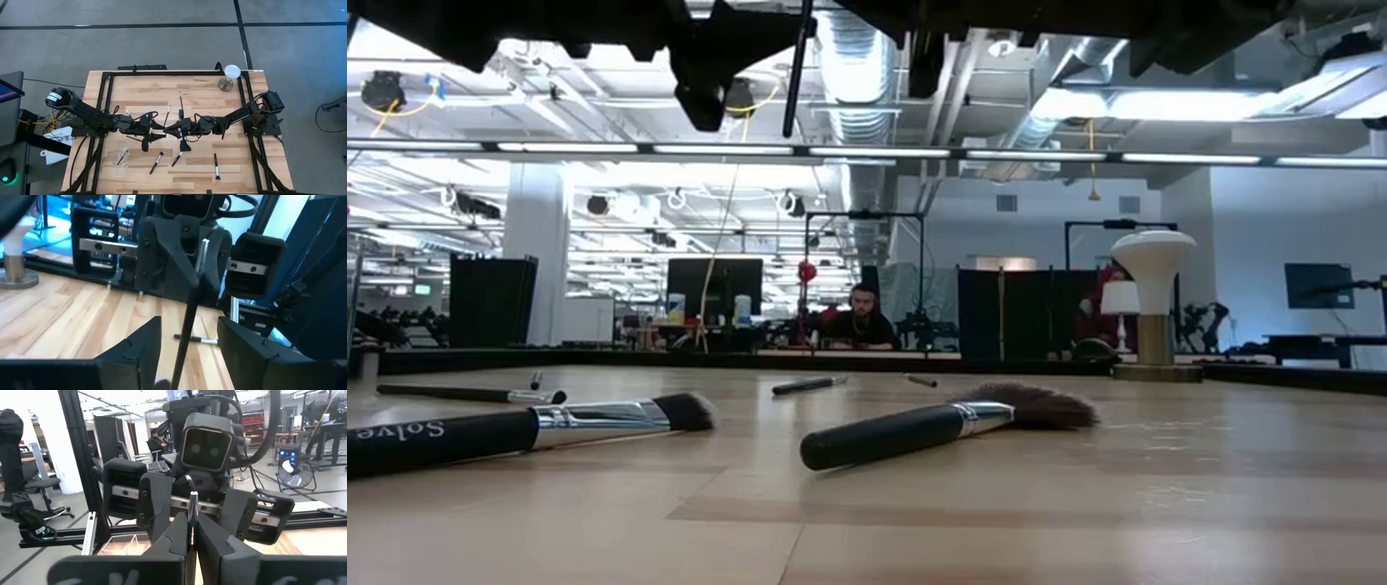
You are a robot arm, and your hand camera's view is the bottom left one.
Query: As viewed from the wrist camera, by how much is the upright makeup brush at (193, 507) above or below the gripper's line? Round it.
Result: Up by 0.01 m.
